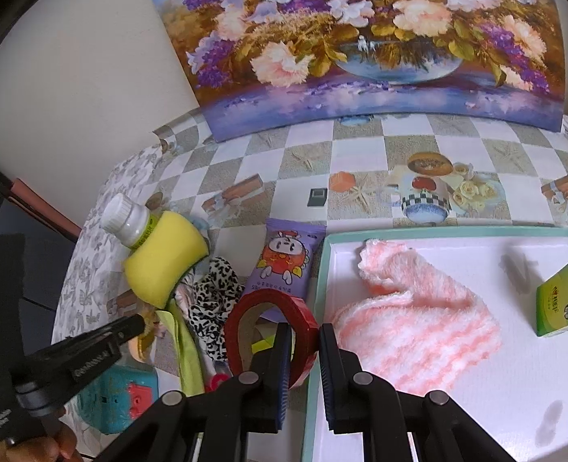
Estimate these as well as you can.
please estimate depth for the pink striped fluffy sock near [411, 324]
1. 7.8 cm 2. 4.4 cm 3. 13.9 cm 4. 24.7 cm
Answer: 3
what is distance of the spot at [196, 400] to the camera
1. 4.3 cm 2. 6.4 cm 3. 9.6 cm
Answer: 2
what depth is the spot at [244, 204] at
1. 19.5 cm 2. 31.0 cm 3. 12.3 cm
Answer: 2
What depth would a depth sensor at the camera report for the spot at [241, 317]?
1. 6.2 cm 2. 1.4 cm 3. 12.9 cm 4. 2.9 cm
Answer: 3
